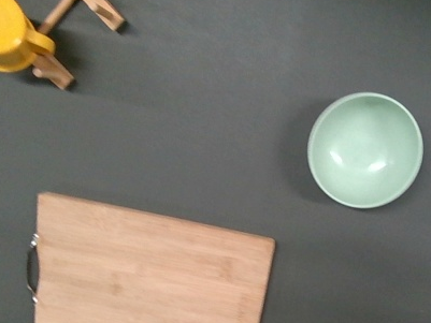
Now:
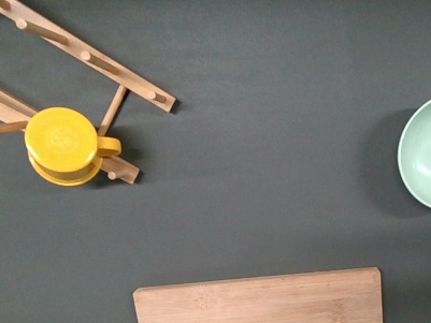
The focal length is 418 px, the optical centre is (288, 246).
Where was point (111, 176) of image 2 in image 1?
[36, 73]
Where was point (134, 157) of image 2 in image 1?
[72, 65]
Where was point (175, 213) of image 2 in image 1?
[98, 130]
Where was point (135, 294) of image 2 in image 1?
[41, 196]
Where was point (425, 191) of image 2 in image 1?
[328, 179]
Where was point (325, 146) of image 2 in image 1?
[254, 110]
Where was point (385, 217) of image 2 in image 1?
[293, 194]
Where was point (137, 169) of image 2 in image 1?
[71, 76]
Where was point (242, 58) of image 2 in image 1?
[197, 1]
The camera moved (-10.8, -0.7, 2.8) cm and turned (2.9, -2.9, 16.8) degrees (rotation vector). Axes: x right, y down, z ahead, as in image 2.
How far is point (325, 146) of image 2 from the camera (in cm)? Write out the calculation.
Same point in image 1: (254, 110)
Lens distortion: small
Without the rotation = (254, 110) rotated by (-2.9, 2.9, -16.8) degrees = (241, 146)
Parallax in x = 241 - 325 = -84 px
Pixels from centre = 241 - 288 = -47 px
Depth = (focal length · move right - pixels from centre · move ahead) / parallax = (418 · (-10.8) - (-47) · 2.8) / (-84) = (-4514.4 - (-131.6)) / (-84) = -4382.8 / (-84) = 52.2 cm
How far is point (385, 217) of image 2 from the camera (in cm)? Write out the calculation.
Same point in image 1: (293, 194)
Lens distortion: small
Without the rotation = (293, 194) rotated by (-2.9, 2.9, -16.8) degrees = (302, 213)
Parallax in x = 302 - 385 = -83 px
Pixels from centre = 302 - 288 = 14 px
Depth = (focal length · move right - pixels from centre · move ahead) / parallax = (418 · (-10.8) - 14 · 2.8) / (-83) = (-4514.4 - 39.2) / (-83) = -4553.6 / (-83) = 54.9 cm
